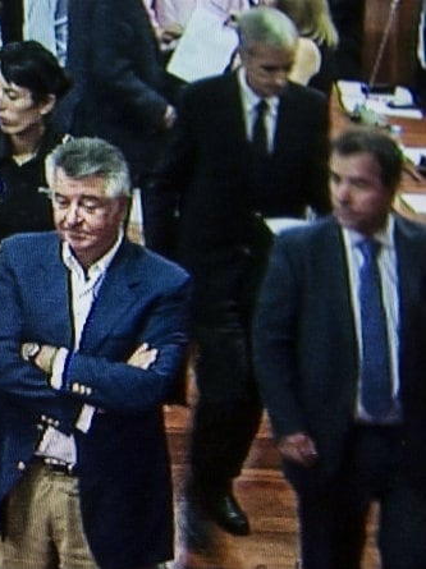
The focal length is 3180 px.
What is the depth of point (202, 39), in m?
10.304
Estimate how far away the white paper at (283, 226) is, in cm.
926.4
